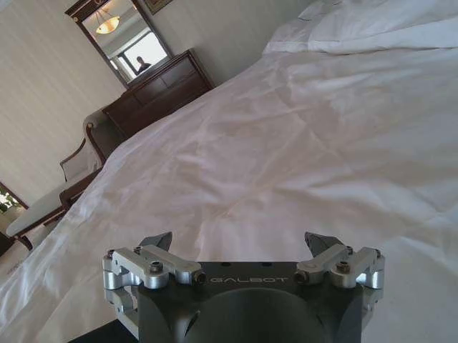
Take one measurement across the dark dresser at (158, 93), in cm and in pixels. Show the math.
Real span ≈ 115.1 cm
Opposite edges: (113, 121), (201, 68)
Apparent span = sqrt((201 - 113)^2 + (121 - 68)^2) = 103 px
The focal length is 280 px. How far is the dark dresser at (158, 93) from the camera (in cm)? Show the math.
Depth = focal length * real span / apparent span = 280 * 115.1 / 103 = 312.9 cm
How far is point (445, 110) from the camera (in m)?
0.321
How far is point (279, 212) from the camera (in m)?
0.344
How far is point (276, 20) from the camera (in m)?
3.156
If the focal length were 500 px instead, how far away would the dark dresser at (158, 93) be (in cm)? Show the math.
Depth = focal length * real span / apparent span = 500 * 115.1 / 103 = 558.7 cm
